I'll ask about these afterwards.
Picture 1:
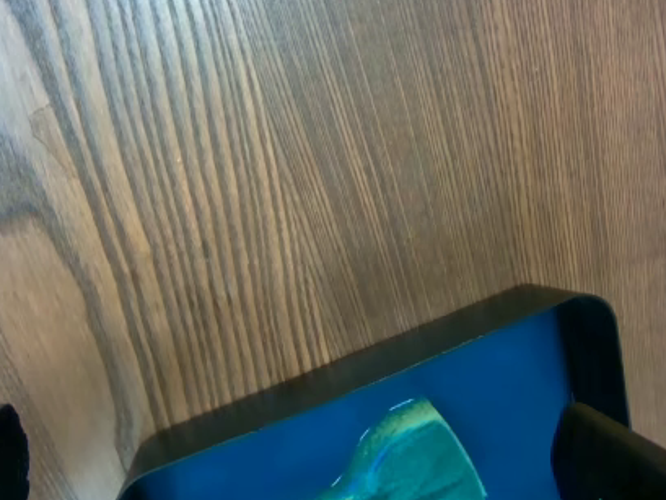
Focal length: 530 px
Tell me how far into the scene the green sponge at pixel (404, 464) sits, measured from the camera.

280 millimetres

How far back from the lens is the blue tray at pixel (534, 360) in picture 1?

323 millimetres

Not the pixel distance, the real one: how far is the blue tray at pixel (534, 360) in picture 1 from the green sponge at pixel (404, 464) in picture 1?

103 millimetres

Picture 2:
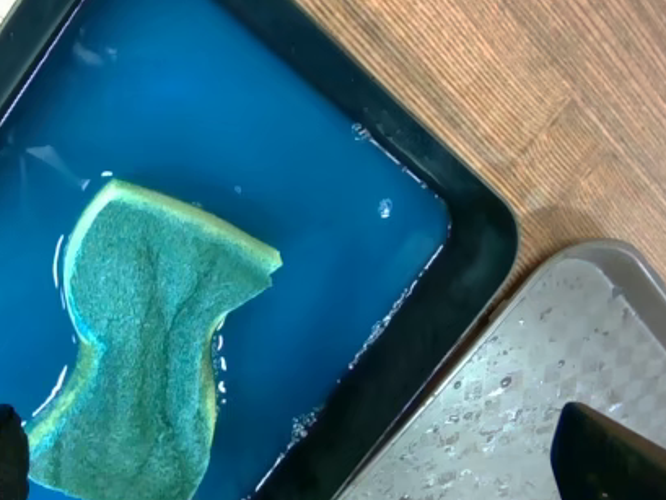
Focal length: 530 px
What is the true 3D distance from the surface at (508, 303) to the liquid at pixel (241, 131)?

157 millimetres

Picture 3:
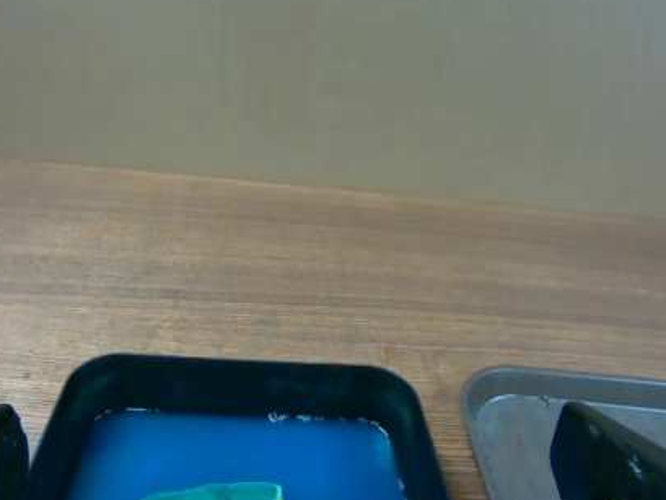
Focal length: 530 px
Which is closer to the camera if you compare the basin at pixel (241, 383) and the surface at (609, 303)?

The basin at pixel (241, 383)

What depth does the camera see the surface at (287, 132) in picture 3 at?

584 millimetres

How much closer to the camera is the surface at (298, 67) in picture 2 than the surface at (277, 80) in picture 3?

362 millimetres

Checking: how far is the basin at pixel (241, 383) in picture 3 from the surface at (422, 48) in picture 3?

405 millimetres

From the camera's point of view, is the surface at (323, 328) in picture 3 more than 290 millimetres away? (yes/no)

Yes

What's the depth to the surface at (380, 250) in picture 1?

284 millimetres

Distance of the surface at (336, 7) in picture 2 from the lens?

199 millimetres

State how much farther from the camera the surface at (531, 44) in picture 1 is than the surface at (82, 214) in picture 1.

45 millimetres

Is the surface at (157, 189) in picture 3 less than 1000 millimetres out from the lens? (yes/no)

Yes

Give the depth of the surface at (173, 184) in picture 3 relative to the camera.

570 millimetres

